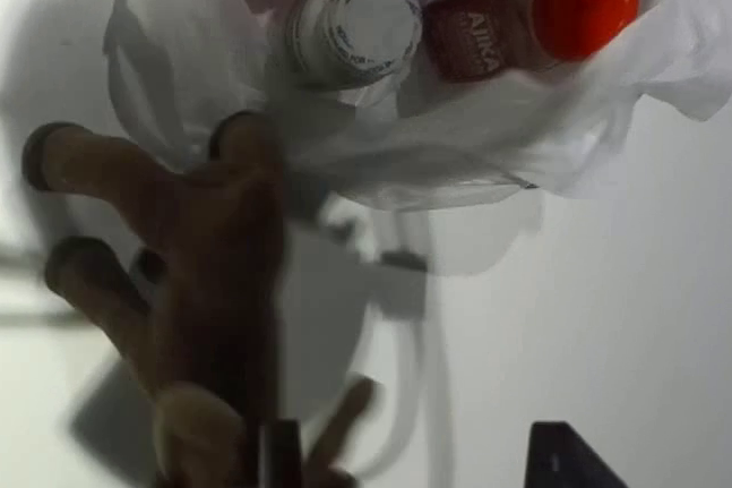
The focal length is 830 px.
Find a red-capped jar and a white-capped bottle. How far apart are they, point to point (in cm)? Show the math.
Red-capped jar: at (525, 14), depth ≈ 35.2 cm
White-capped bottle: at (358, 27), depth ≈ 33.7 cm
Gap across the image ≈ 7.4 cm
Depth gap = 35.2 - 33.7 = 1.5 cm
Distance = √(gap across the image² + depth gap²) = √(7.4² + 1.5²) = 7.6 cm
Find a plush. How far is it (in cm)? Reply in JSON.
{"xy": [220, 264], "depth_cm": 32.1}
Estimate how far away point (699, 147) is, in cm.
51.3
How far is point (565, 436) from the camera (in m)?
0.15
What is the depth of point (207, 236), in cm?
31.9
